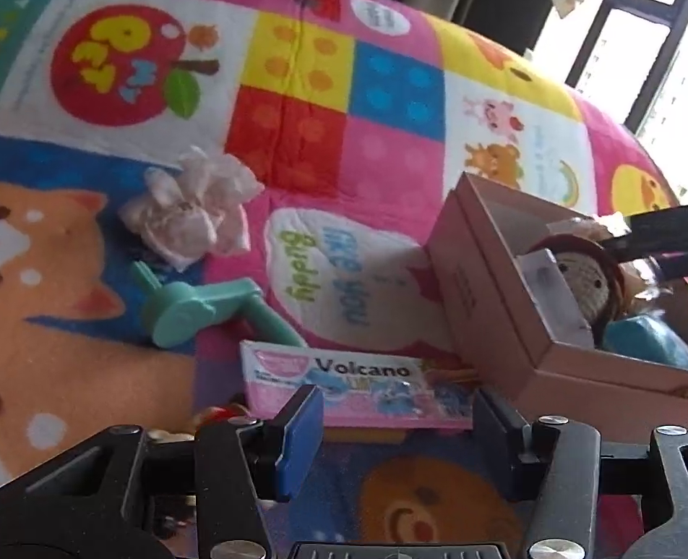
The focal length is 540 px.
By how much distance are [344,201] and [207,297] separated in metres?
0.209

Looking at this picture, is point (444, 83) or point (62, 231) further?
point (444, 83)

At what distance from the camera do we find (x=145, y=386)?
222 millimetres

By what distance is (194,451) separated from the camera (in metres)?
0.091

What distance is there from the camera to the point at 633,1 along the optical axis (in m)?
2.442

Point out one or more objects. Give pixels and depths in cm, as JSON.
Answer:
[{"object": "patterned play mat", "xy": [321, 92], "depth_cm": 46.1}, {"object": "pale fabric flower", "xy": [192, 214], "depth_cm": 29.8}, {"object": "teal plastic toy", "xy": [203, 310], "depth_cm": 24.7}]

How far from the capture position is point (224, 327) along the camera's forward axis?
0.271 m

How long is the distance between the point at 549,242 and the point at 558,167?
9.56 inches

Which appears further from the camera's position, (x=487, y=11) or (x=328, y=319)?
(x=487, y=11)

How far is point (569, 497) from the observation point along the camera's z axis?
0.072m

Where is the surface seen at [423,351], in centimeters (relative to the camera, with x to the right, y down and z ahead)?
(4.5, 4.1, 30.8)

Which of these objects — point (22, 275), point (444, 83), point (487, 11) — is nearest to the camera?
point (22, 275)

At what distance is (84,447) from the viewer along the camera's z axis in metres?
0.087

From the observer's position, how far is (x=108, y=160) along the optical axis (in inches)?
14.54

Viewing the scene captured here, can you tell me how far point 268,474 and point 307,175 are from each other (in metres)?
0.362

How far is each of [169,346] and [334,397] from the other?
0.264 ft

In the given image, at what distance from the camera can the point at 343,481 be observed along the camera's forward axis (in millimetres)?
217

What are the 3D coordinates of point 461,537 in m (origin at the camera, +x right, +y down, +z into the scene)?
(0.047, 0.109, 0.206)
